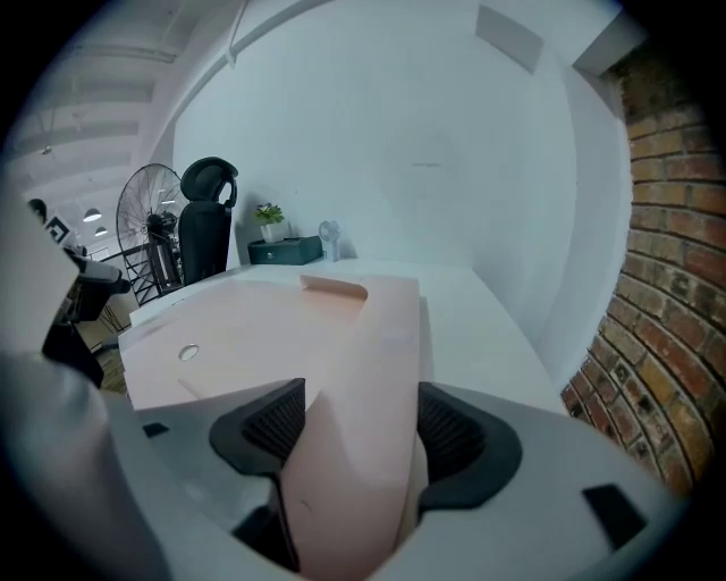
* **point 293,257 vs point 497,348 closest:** point 497,348
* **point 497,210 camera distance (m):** 0.386
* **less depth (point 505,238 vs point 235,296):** point 235,296
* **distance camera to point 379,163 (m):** 0.453
